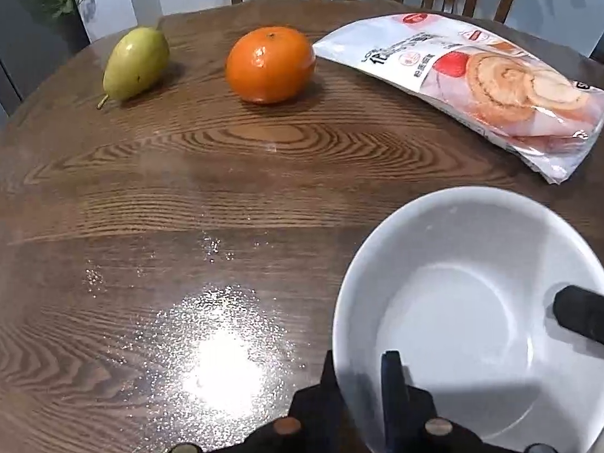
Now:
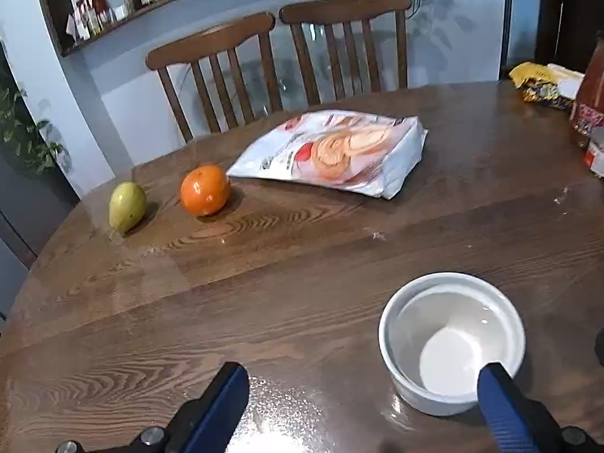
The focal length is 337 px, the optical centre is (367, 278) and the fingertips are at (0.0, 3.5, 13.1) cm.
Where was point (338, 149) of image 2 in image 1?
[515, 85]
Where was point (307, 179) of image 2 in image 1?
[447, 105]
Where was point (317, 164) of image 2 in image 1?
[475, 91]
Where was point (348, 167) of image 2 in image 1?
[529, 119]
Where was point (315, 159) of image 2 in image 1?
[474, 82]
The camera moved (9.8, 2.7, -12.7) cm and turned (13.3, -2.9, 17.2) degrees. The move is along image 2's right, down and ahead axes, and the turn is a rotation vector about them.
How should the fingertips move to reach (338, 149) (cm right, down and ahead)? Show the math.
Match in image 1: (515, 85)
Lens distortion: too large to triangulate
Depth by eye ≈ 32.1 cm
Right of the camera ≈ -3.0 cm
Down from the camera ≈ -13.0 cm
From the fingertips = (right, down, depth) − fingertips = (-3.0, -13.0, 32.1) − (0.0, 3.5, 13.1) = (-3.0, -16.5, 19.0) cm
Would closing now pinch that exact spot? no
